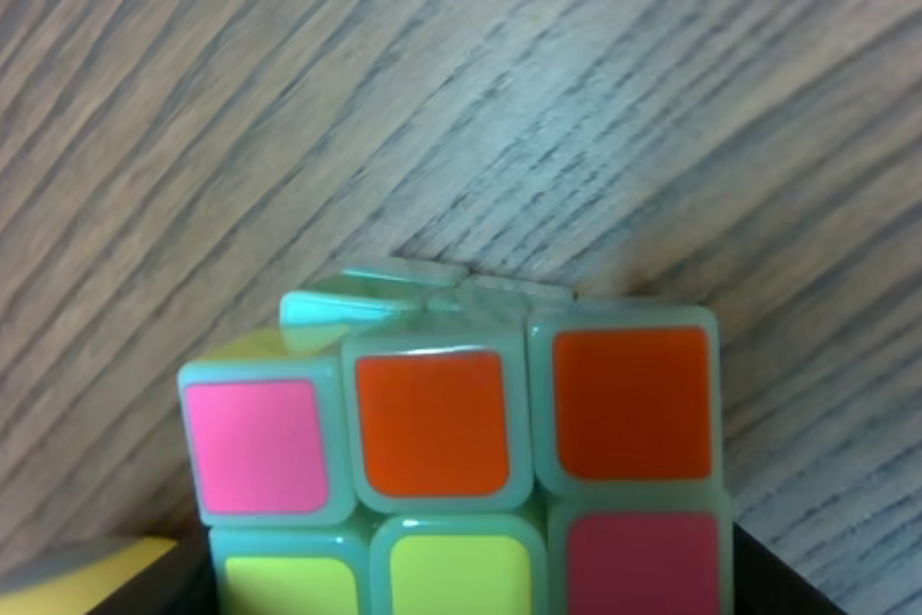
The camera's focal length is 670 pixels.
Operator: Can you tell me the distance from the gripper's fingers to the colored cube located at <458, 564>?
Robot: 0.027 meters
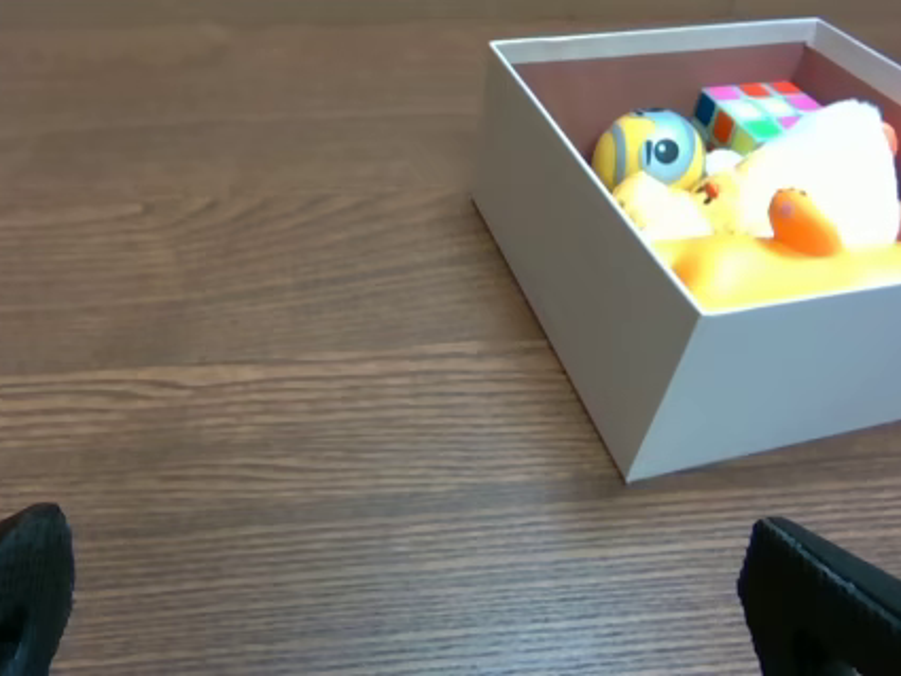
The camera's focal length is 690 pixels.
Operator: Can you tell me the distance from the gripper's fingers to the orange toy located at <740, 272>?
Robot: 0.211 meters
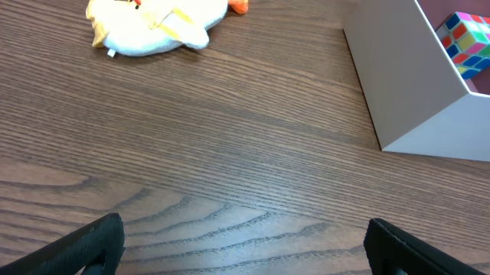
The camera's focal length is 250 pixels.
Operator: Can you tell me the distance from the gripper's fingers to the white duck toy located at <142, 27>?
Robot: 0.197 meters
